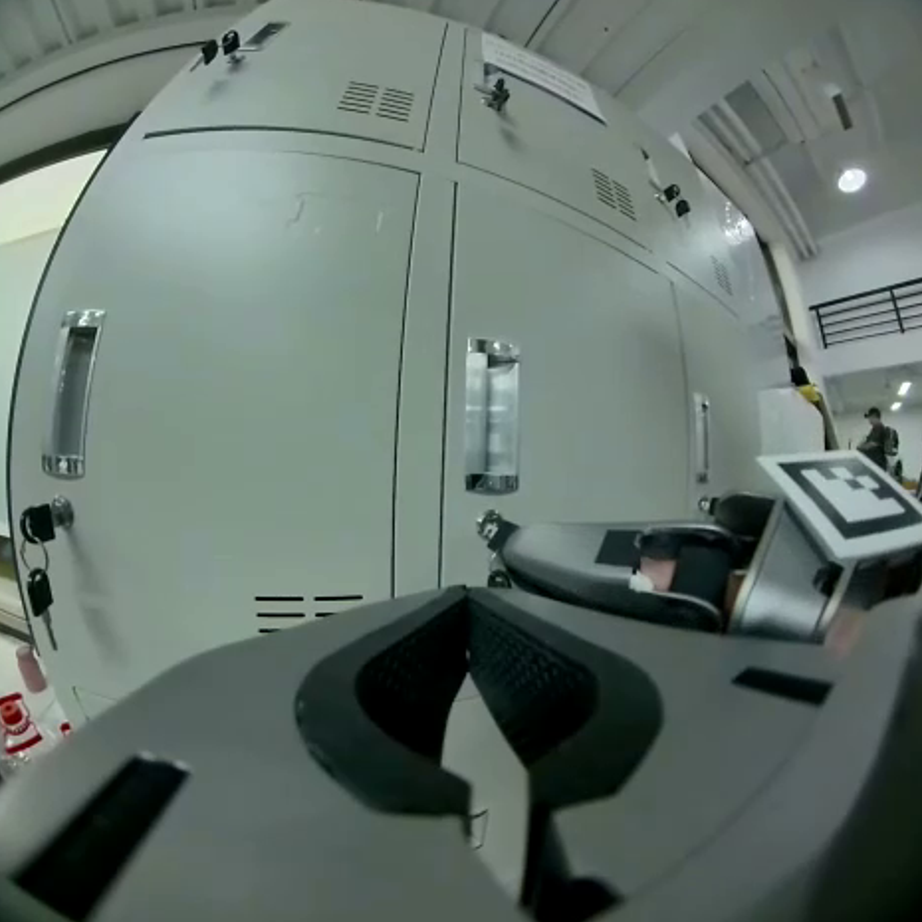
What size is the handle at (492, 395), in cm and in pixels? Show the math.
True size ~ 11.1 cm
Endpoints: (492, 340), (492, 492)
Size in the image = 492 - 340 = 152 px
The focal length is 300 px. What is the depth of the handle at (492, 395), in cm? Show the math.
Distance from the camera = focal length * true size / size in the image = 300 * 11.1 / 152 = 21.9 cm
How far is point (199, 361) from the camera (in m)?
0.142
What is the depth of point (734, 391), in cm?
37.1
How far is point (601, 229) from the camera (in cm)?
27.5
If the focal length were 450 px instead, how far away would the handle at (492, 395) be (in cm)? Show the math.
Distance from the camera = focal length * true size / size in the image = 450 * 11.1 / 152 = 32.9 cm
